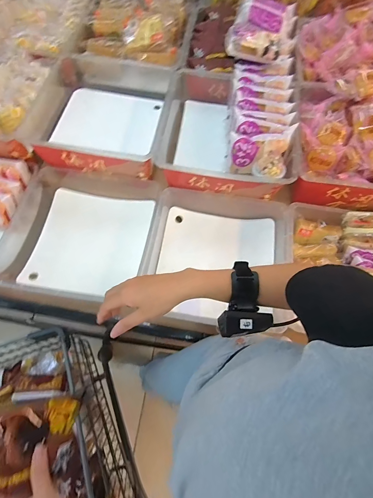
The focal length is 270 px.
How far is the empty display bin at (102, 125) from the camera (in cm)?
69.6
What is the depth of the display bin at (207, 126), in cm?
66.1
